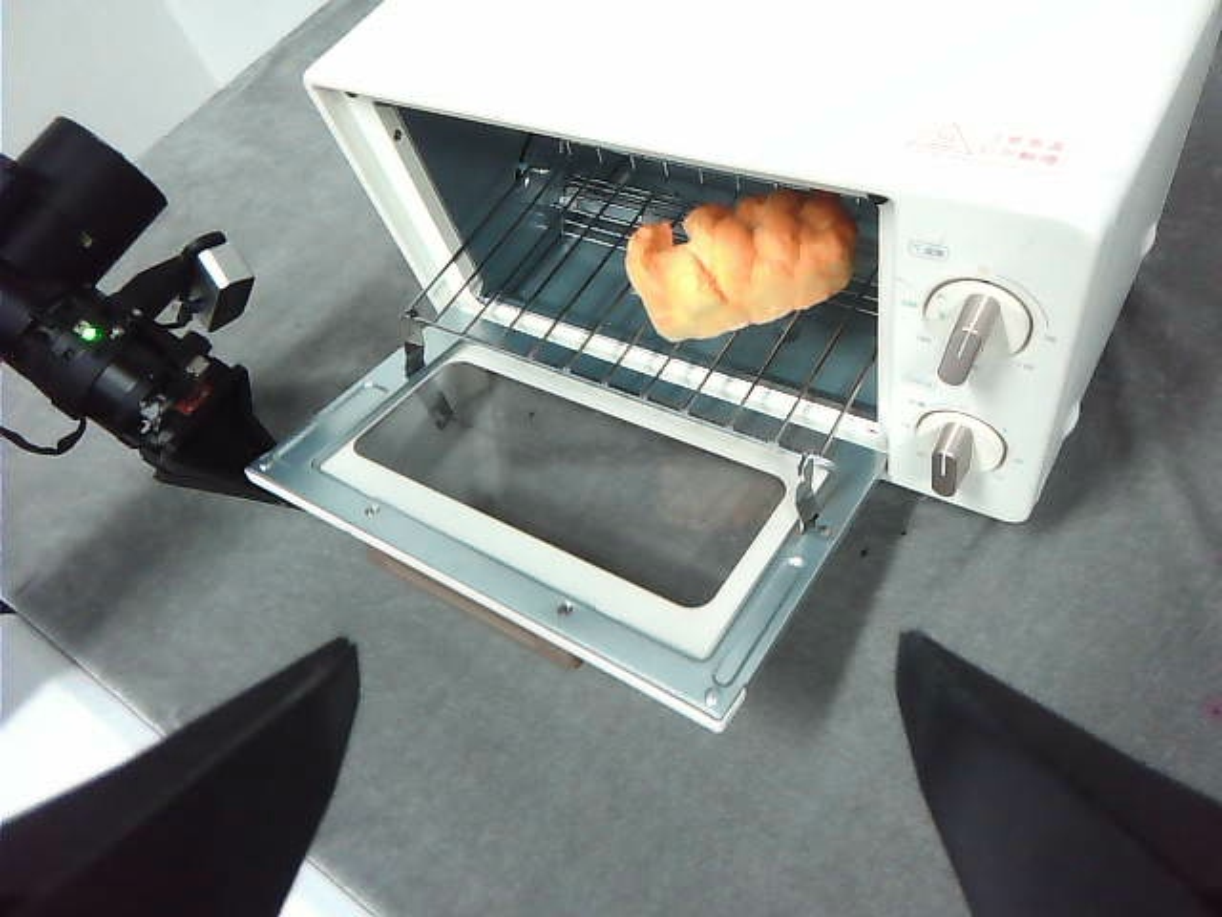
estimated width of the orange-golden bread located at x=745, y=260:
5.6 centimeters.
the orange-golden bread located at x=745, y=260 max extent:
10.5 centimeters.
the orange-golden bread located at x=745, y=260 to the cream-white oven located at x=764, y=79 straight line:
7.9 centimeters.
